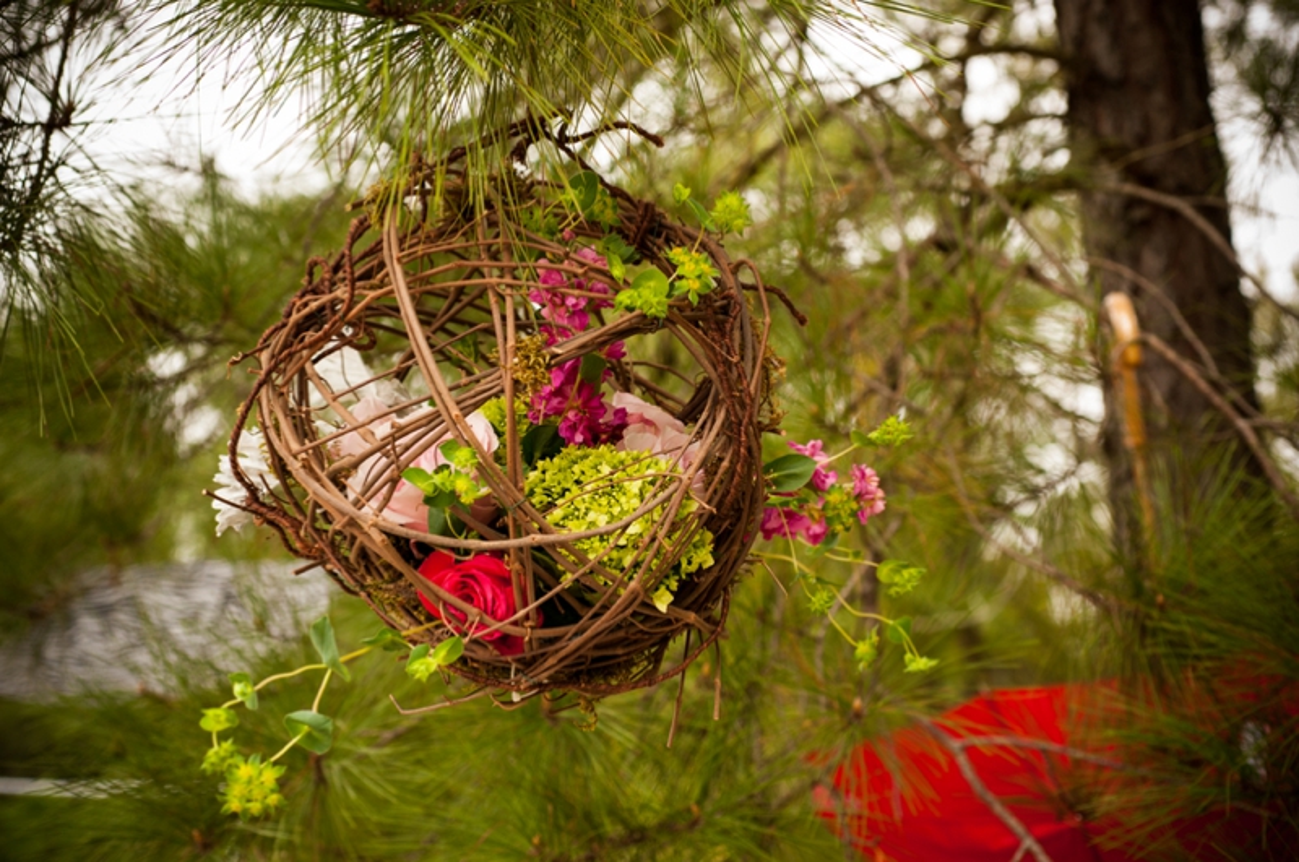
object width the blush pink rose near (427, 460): 0.084 m
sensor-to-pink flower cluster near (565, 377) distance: 0.773 m
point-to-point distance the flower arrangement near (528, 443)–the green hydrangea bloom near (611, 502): 0.104 m
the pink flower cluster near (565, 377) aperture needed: 0.043 m
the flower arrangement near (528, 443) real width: 0.367 m
